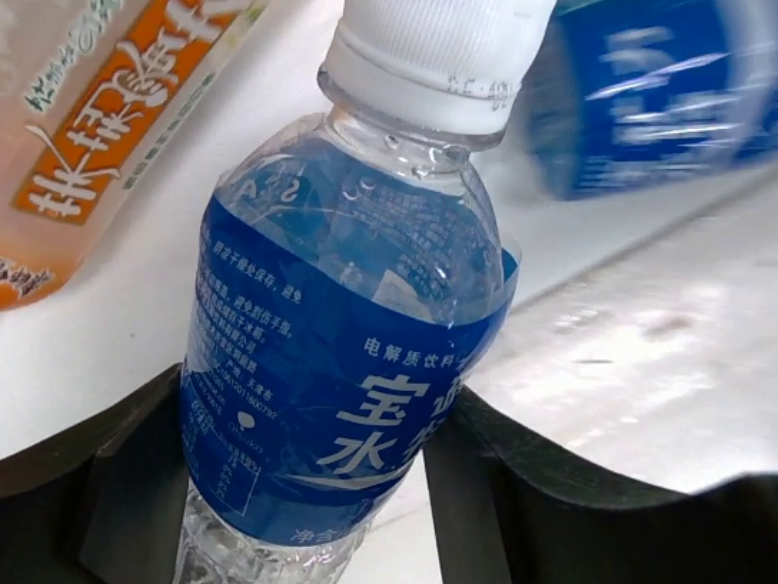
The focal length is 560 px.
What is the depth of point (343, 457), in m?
0.10
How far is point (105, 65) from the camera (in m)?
0.13
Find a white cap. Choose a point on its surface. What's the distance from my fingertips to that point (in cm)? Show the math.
Where the fingertips would meet: at (309, 375), depth ~ 14.9 cm
White cap: at (436, 40), depth ~ 8.7 cm
Ahead = object depth - fingertip depth = 8.7 - 14.9 = -6.2 cm
Right of the fingertips ~ 2.2 cm
Down from the fingertips ~ -5.9 cm
Total distance = sqrt(ahead**2 + right**2 + down**2) = sqrt((-6.2)**2 + 2.2**2 + (-5.9)**2) = 8.8 cm
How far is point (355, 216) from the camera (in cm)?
9.2
